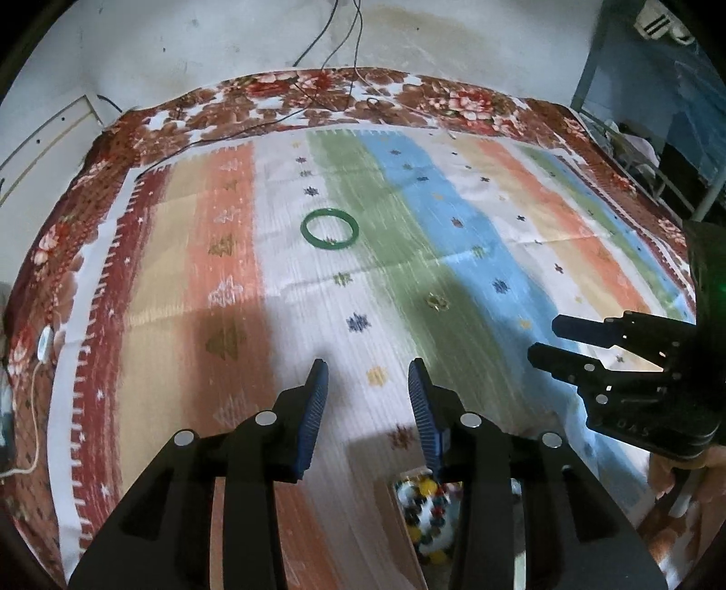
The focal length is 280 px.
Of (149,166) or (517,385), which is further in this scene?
(149,166)

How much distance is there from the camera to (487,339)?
0.280 meters

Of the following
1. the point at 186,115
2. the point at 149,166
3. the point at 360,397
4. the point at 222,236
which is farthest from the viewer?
the point at 186,115

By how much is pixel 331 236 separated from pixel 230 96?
705mm

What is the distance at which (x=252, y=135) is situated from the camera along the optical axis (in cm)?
50.6

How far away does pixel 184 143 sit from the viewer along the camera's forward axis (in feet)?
1.561

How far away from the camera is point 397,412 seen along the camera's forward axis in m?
0.226

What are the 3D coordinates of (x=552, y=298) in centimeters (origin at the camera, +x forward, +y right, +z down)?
(32.1, 25.4, -0.1)

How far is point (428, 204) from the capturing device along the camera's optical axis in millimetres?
407

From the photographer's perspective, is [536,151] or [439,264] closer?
[439,264]

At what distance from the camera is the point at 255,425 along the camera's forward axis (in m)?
0.074

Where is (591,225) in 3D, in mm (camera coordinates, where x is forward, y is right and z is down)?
(473, 516, -171)

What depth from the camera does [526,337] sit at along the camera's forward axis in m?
0.283

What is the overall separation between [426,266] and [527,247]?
7.45 inches

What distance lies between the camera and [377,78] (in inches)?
27.76

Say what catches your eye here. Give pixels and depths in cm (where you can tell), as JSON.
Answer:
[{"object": "small gold trinket", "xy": [435, 302], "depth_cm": 30.2}, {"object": "blanket", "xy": [226, 271], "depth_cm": 29.3}, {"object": "green bangle", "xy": [330, 228]}]

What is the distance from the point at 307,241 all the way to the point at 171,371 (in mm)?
219

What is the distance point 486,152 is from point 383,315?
0.564 m
